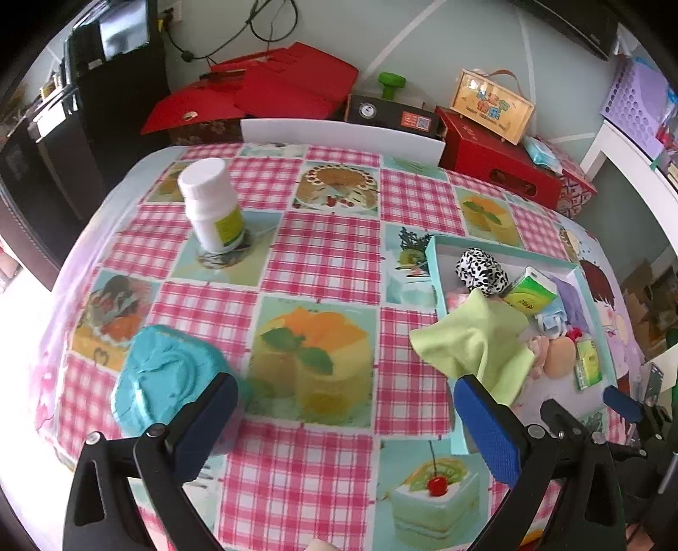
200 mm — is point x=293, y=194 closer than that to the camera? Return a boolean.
False

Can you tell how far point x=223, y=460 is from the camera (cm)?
17.3 cm.

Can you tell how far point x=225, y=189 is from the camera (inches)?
8.5 in.

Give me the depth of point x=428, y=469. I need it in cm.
18.3 cm.

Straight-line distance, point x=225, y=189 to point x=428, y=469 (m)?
0.318 m.

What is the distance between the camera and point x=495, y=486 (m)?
0.170 m.

